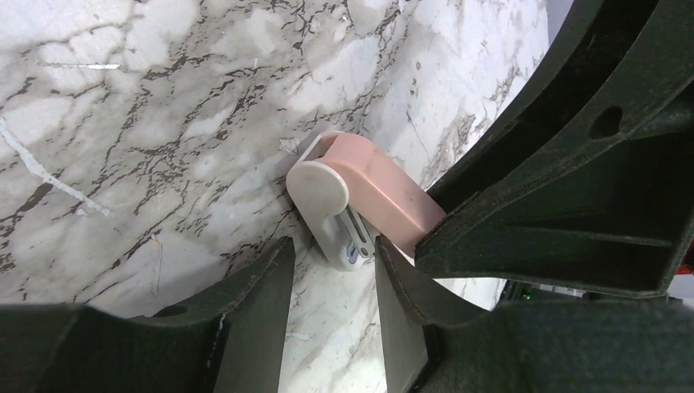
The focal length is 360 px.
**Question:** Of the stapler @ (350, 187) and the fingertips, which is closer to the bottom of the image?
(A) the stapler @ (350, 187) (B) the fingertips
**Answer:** (B)

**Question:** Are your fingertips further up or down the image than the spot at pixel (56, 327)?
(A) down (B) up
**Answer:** (B)

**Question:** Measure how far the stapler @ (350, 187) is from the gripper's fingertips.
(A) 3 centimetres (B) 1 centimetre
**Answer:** (A)

